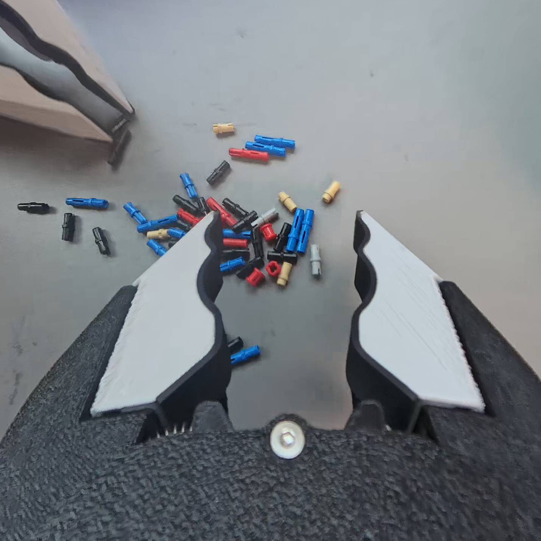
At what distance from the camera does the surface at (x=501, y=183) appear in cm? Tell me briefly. Looking through the camera, the surface at (x=501, y=183) is about 15.1 centimetres away.
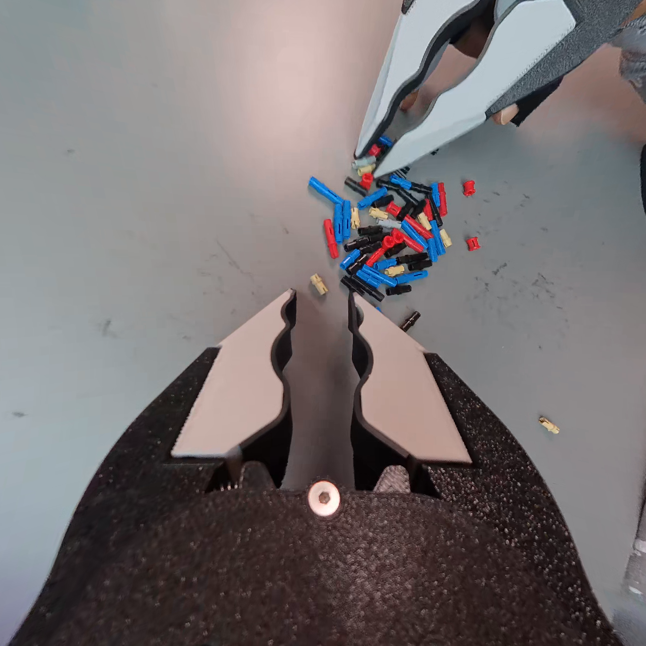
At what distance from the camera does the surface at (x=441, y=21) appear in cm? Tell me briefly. Looking through the camera, the surface at (x=441, y=21) is about 13.2 centimetres away.
